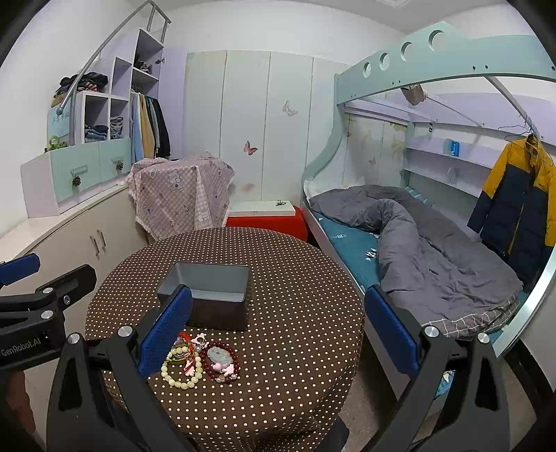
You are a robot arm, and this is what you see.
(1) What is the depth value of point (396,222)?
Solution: That's 38.0 in.
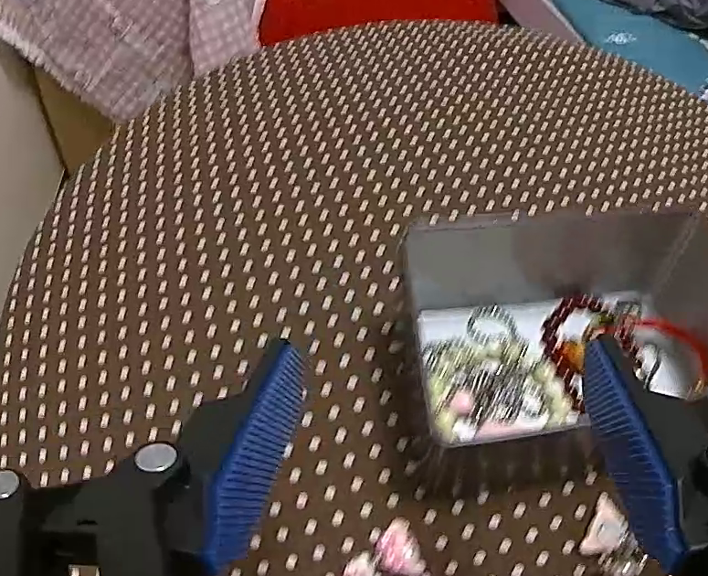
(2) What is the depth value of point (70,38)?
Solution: That's 37.1 in.
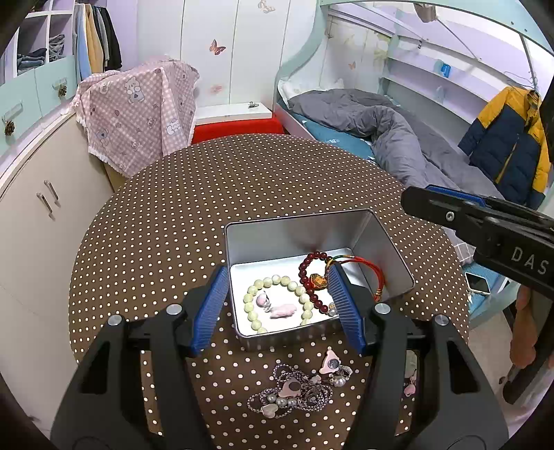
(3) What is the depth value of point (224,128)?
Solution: That's 52.1 in.
